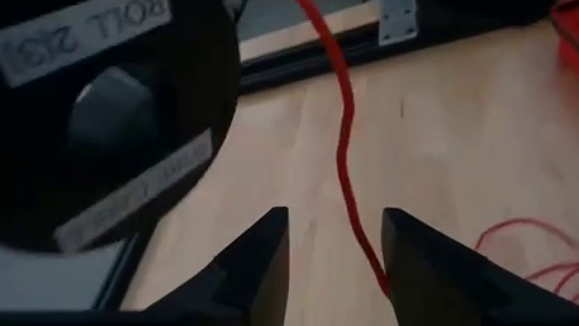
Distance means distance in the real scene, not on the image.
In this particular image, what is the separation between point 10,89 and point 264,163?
44.7cm

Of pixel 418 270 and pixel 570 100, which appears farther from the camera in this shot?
pixel 570 100

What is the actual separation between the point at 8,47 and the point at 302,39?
653mm

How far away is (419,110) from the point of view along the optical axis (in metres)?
0.457

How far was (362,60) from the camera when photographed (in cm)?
56.6

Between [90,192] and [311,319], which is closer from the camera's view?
[90,192]

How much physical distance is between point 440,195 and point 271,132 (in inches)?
9.85

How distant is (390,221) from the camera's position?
0.316ft

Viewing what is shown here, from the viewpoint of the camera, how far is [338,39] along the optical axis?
61.4 cm

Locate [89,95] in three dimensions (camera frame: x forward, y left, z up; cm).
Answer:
(7.4, 3.6, 1.2)

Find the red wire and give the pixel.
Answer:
[345,126]

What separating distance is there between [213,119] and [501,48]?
47.5 cm

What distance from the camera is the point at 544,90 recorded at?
0.402m

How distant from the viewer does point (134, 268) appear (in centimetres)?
46.8

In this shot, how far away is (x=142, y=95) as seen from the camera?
8.3 centimetres

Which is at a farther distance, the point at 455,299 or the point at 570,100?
the point at 570,100

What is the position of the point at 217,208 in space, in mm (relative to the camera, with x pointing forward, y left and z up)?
(487, 85, -54)

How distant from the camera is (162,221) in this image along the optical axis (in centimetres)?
51.1
